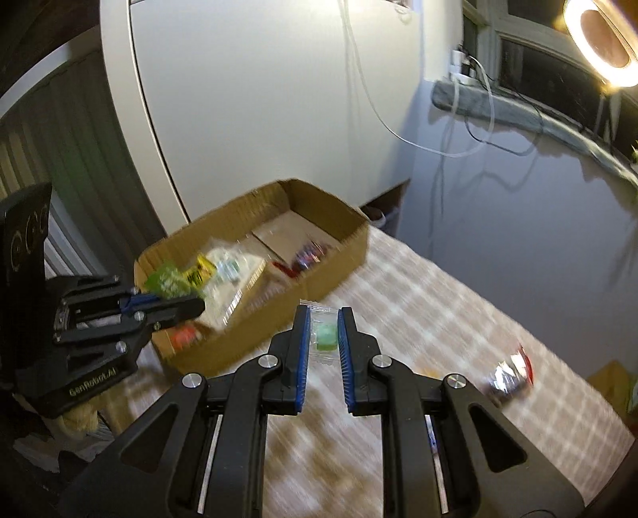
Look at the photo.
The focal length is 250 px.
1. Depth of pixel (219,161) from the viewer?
12.8 inches
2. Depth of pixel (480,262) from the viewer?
25.3 inches
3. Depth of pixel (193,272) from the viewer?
9.4 inches
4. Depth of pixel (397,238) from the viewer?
35.9 inches
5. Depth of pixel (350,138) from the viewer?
18.7 inches
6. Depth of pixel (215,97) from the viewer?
10.4 inches
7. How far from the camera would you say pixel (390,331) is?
9.4 inches
